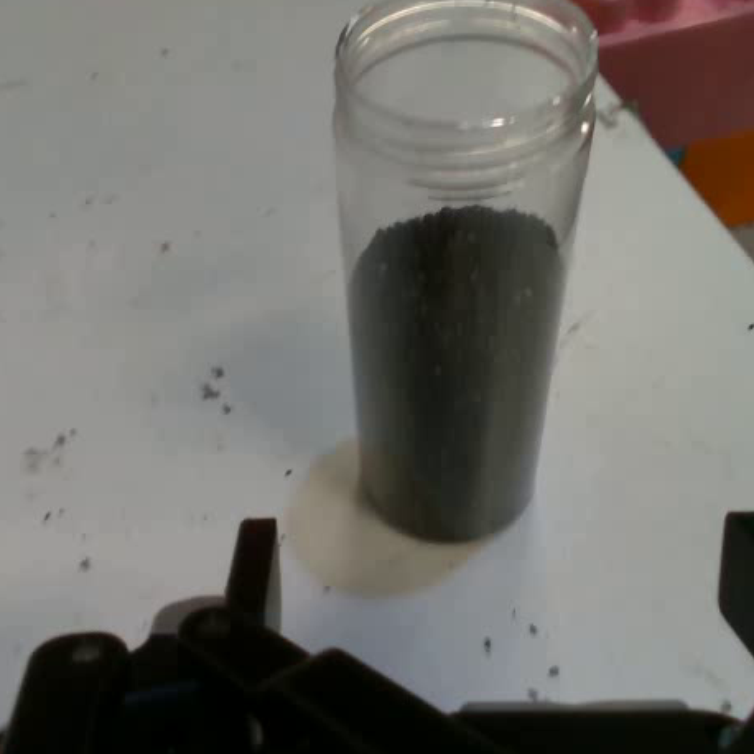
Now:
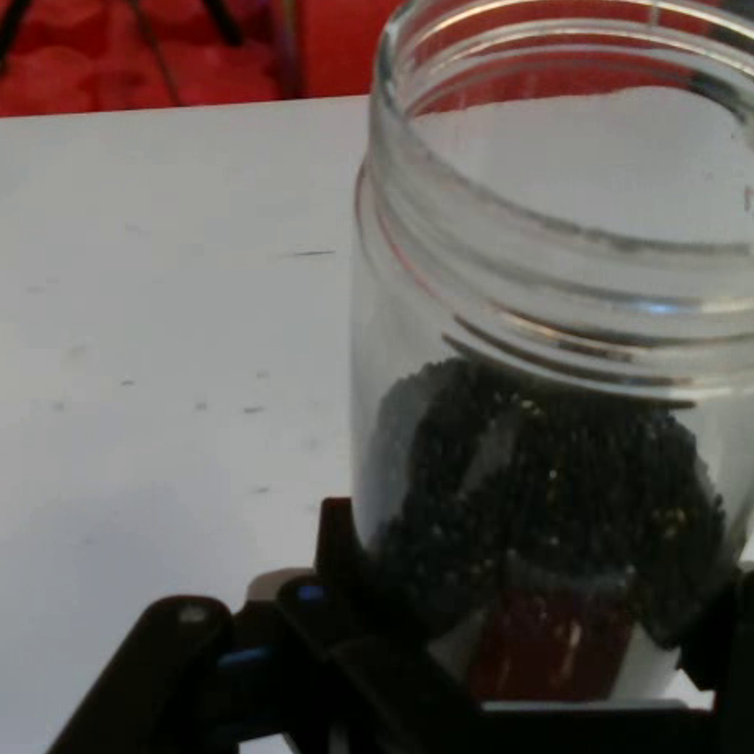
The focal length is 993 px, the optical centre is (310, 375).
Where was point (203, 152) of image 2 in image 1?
out of view
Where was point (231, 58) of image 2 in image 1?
out of view
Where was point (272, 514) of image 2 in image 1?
out of view
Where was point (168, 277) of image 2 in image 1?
out of view
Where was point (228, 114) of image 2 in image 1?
out of view
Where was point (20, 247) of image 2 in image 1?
out of view
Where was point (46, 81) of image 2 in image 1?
out of view
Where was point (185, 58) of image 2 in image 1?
out of view
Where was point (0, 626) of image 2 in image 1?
out of view
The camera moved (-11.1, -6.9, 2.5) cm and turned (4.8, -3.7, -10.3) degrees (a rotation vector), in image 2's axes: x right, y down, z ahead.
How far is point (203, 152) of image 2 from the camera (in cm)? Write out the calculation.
Match in image 1: out of view, so can't triangulate
Estimated depth ~ 64.2 cm
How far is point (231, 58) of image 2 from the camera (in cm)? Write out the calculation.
Match in image 1: out of view, so can't triangulate
Estimated depth ~ 84.8 cm
